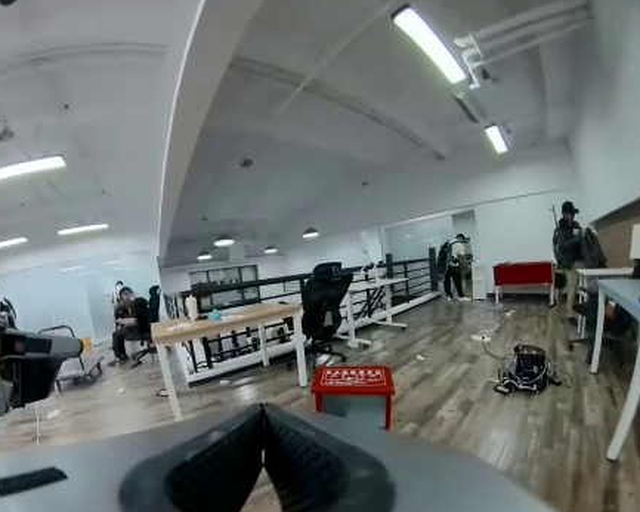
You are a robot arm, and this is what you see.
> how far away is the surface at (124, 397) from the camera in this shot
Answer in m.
1.42m
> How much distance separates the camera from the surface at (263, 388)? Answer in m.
1.79m
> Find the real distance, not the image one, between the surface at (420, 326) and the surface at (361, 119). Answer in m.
3.43m
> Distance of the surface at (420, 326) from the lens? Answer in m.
3.35m
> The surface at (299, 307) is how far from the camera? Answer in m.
1.87m
